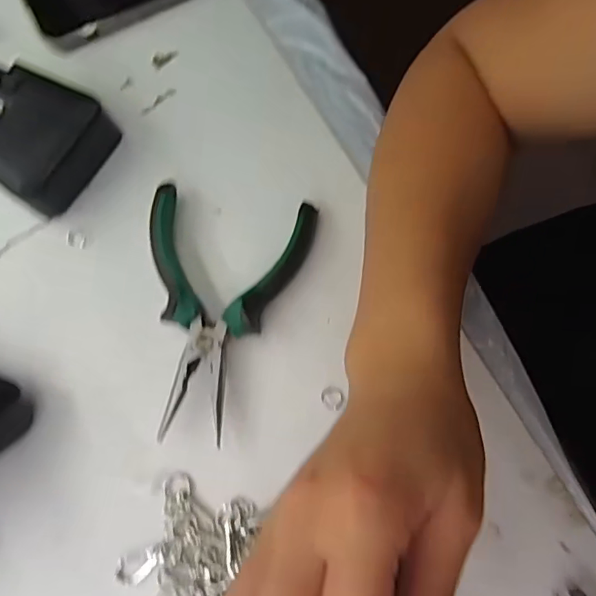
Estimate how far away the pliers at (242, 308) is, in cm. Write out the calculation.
Opposite edges: (311, 204), (158, 440)
Actual size parallel to the image plane ~ 16.5 cm
Apparent size = sqrt((311 - 158)**2 + (440 - 204)**2) = 281 px
Focal length ~ 500 px
Distance from the camera = focal length * actual size / apparent size = 500 * 16.5 / 281 = 29.4 cm
